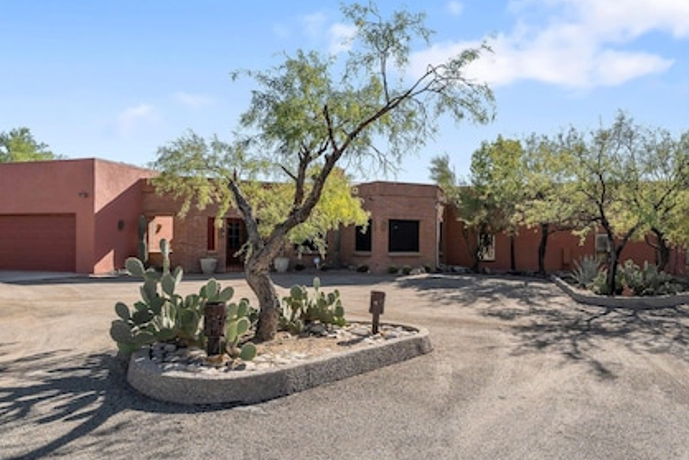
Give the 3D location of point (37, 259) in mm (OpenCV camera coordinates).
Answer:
(-12294, 1230, 22231)

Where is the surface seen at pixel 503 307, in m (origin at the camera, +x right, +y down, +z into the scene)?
(4.07, 1.99, 13.59)

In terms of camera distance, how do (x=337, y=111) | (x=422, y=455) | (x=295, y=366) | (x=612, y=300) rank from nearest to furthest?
1. (x=422, y=455)
2. (x=295, y=366)
3. (x=337, y=111)
4. (x=612, y=300)

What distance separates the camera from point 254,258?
8.21 m

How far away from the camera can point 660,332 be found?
10177mm

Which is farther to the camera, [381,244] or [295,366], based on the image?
[381,244]

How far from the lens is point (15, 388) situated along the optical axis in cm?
624

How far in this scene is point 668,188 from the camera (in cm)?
1443

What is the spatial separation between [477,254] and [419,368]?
19.0 meters

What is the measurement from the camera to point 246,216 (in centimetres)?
867

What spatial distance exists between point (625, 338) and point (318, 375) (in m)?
6.23

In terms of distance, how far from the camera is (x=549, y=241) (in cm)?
2537

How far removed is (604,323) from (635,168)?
5507 millimetres

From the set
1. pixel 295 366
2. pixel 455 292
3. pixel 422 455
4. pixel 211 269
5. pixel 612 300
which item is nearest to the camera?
pixel 422 455

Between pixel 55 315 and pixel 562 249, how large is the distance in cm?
2131

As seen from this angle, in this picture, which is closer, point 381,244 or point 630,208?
point 630,208

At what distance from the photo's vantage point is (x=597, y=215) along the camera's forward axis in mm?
15886

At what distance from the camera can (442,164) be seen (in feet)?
87.1

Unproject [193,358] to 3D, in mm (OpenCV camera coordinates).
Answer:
(-1818, 1563, 6561)

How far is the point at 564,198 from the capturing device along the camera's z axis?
16187mm

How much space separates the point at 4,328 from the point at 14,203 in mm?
14495

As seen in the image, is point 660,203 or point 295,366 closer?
point 295,366

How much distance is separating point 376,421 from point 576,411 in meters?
2.12
